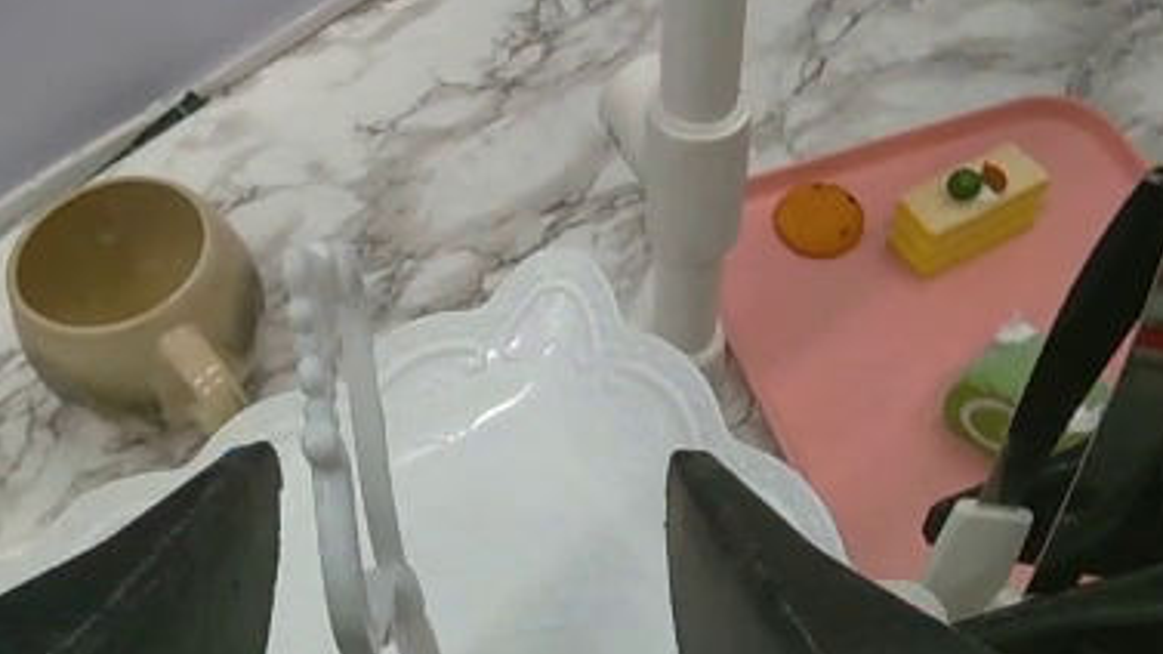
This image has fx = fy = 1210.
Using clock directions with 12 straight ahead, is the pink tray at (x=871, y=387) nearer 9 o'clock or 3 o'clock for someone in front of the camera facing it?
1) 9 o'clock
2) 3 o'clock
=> 1) 9 o'clock
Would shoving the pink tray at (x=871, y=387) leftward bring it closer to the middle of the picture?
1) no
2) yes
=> 2) yes
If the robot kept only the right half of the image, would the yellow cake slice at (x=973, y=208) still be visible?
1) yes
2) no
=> 1) yes
